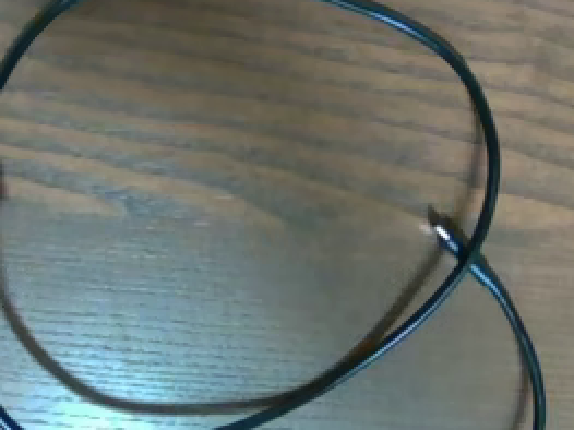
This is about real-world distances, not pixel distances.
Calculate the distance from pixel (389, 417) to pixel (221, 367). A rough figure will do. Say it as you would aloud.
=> Seven centimetres
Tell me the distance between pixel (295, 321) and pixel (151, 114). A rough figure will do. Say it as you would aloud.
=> Ten centimetres
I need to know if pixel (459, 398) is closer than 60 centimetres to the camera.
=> Yes
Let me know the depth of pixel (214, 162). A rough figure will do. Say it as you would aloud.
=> Twenty-six centimetres
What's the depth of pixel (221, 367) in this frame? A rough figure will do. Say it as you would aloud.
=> Twenty-seven centimetres
